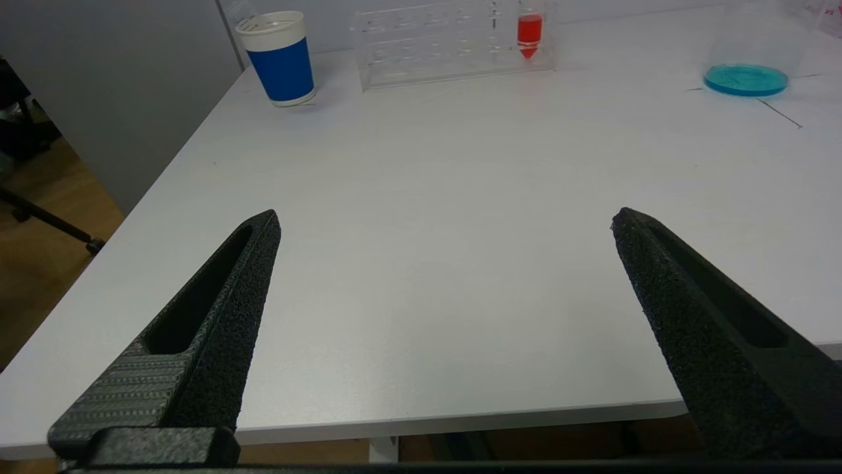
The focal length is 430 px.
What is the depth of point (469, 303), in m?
0.266
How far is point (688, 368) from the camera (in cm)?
8.7
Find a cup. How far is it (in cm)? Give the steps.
Pixel: (273, 35)
Opposite edges: (253, 63), (308, 55)
Size in the image = sqrt((308 - 253)^2 + (63 - 55)^2) = 56 px
Real size: about 6.6 cm
Distance from the camera = focal length * real size / size in the image = 430 * 6.6 / 56 = 50.7 cm
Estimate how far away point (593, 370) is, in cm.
22.2
